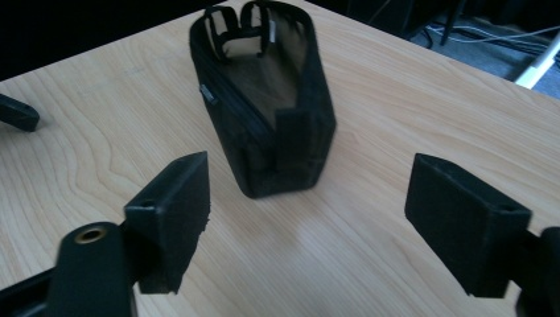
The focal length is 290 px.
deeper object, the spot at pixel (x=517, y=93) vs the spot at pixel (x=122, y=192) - the spot at pixel (x=517, y=93)
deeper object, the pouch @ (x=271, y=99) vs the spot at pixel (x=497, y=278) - the pouch @ (x=271, y=99)
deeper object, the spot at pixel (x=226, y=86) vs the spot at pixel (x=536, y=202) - the spot at pixel (x=536, y=202)
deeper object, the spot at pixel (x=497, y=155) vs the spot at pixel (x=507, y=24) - the spot at pixel (x=507, y=24)
